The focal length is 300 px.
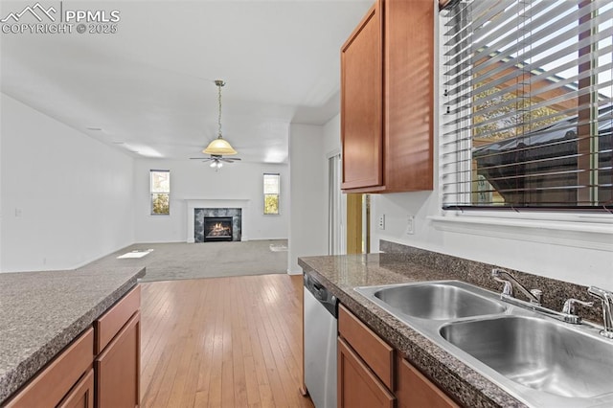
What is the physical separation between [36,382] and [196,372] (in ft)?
5.76

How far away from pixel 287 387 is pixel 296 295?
83.7 inches

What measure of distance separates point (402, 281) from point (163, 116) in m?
4.87

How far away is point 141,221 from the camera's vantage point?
9.58 meters

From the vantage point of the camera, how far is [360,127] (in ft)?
6.51

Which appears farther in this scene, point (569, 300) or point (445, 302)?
point (445, 302)

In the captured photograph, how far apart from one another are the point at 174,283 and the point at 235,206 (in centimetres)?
569

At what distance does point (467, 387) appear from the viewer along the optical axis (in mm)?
662

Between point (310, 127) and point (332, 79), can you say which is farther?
point (310, 127)

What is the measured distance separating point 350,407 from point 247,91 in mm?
3613

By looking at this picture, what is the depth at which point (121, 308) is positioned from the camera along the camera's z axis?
1461 millimetres

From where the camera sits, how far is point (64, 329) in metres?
0.96

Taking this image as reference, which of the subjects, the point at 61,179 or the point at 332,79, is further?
the point at 61,179

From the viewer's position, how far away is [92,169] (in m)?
6.60

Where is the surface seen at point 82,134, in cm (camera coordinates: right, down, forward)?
(-458, -142, 613)

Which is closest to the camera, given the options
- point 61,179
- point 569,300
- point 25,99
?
point 569,300

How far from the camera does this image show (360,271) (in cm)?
173

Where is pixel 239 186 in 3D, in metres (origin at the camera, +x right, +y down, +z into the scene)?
(-2.32, -0.62, 10.45)

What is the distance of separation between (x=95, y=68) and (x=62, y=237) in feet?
11.9

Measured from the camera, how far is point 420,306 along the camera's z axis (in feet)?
4.81

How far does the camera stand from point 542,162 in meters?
1.30

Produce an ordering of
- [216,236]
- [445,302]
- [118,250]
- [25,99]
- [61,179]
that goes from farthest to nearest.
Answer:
[216,236], [118,250], [61,179], [25,99], [445,302]

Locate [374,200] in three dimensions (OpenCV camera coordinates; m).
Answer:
(0.58, -0.03, 2.57)
